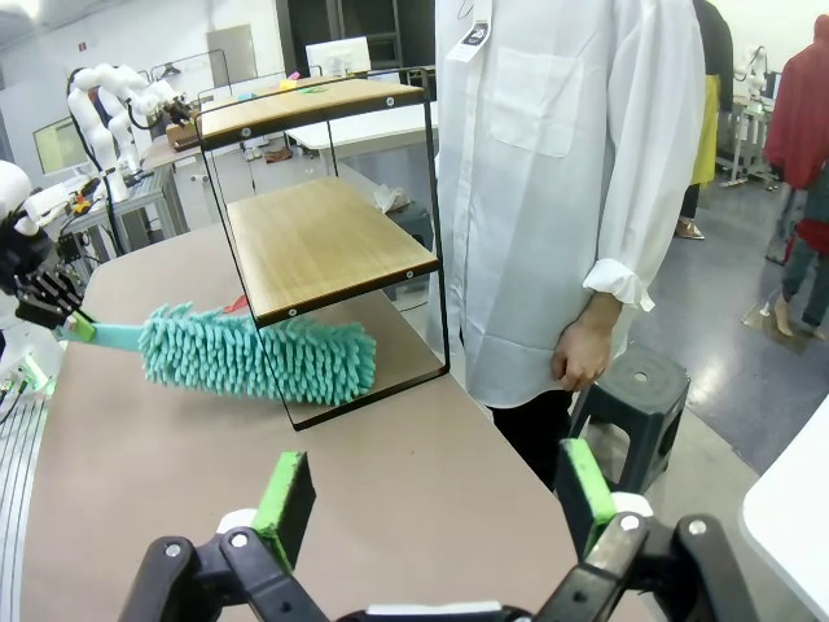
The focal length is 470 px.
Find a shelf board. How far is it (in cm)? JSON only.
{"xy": [312, 246], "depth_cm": 55.3}
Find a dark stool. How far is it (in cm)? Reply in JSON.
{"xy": [640, 395], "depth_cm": 109.8}
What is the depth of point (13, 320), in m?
0.746
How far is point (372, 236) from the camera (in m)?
0.558
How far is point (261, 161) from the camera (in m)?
5.285
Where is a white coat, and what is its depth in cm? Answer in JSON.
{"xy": [571, 122], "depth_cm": 51.1}
